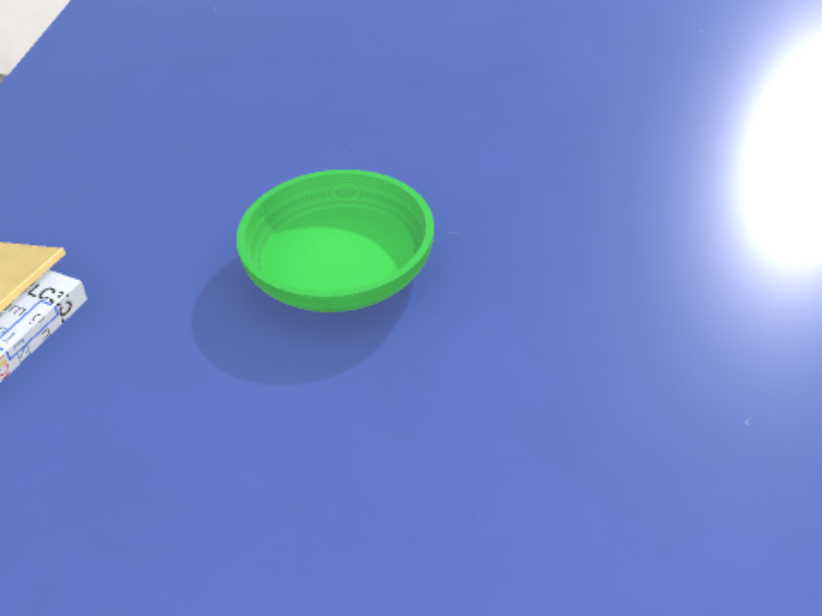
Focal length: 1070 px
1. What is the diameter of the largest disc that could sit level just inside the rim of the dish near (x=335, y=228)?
approximately 10.1 cm
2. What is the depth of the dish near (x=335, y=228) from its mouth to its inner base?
approximately 1.9 cm
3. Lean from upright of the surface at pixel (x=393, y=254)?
approximately 90°
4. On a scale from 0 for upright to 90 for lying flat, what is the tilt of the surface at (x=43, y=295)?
approximately 90°
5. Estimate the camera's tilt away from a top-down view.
approximately 46°
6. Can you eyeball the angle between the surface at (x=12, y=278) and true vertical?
approximately 77°
